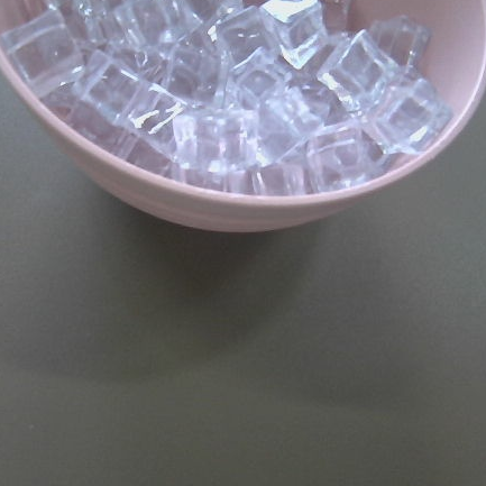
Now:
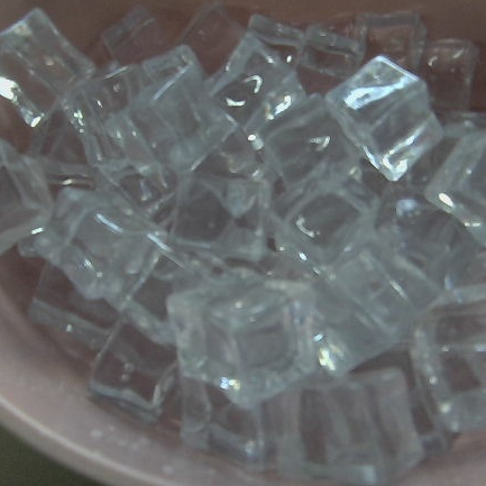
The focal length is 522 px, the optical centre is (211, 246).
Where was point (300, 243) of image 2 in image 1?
[244, 96]
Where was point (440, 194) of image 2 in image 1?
[326, 74]
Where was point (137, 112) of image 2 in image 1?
[138, 6]
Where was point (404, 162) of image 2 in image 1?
[305, 56]
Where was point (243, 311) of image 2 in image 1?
[220, 124]
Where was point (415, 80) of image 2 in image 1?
[315, 3]
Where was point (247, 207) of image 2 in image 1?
[210, 75]
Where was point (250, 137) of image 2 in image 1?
[209, 31]
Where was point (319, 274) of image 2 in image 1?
[260, 110]
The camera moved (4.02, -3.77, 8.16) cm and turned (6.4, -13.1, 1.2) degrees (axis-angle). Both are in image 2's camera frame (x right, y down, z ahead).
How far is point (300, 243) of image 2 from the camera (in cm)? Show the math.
Match in image 1: (244, 96)
Lens distortion: small
Corrected for the turn = (244, 96) rotated by (-6.4, 13.1, -1.2) degrees = (363, 151)
Parallax in y = 151 - 243 = -92 px
Pixels from centre = 151 - 246 = -95 px
Depth = (focal length · move down - pixels from centre · move ahead) / parallax = (522 · (-3.77) - (-95) · 8.16) / (-92) = (-1967.94 - (-775.2)) / (-92) = -1192.74 / (-92) = 13.0 cm
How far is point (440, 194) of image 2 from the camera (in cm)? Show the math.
Match in image 1: (326, 74)
Lens distortion: small
Corrected for the turn = (326, 74) rotated by (-6.4, 13.1, -1.2) degrees = (451, 122)
Parallax in y = 122 - 194 = -72 px
Pixels from centre = 122 - 246 = -124 px
Depth = (focal length · move down - pixels from centre · move ahead) / parallax = (522 · (-3.77) - (-124) · 8.16) / (-72) = (-1967.94 - (-1011.84)) / (-72) = -956.1 / (-72) = 13.3 cm
